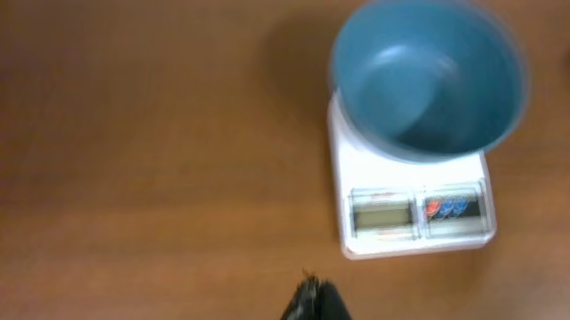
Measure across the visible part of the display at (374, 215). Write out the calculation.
Physical span ~ 5.9 cm
Edge pixels: (353, 217), (412, 213)
Span in pixels = sqrt((412 - 353)**2 + (217 - 213)**2) = 59 px
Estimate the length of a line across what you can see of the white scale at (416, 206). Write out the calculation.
Physical span ~ 16.1 cm
Edge pixels: (335, 177), (485, 163)
Span in pixels = sqrt((485 - 335)**2 + (177 - 163)**2) = 151 px
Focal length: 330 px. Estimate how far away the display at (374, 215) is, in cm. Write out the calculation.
Depth = focal length * physical span / span in pixels = 330 * 5.9 / 59 = 33.0 cm
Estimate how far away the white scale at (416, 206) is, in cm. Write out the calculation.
Depth = focal length * physical span / span in pixels = 330 * 16.1 / 151 = 35.2 cm
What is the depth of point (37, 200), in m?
0.320
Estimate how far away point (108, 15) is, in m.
0.393
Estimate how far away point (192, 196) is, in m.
0.334
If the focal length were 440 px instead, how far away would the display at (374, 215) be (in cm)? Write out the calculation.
Depth = focal length * physical span / span in pixels = 440 * 5.9 / 59 = 44.0 cm
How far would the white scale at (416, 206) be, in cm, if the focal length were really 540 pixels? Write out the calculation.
Depth = focal length * physical span / span in pixels = 540 * 16.1 / 151 = 57.6 cm
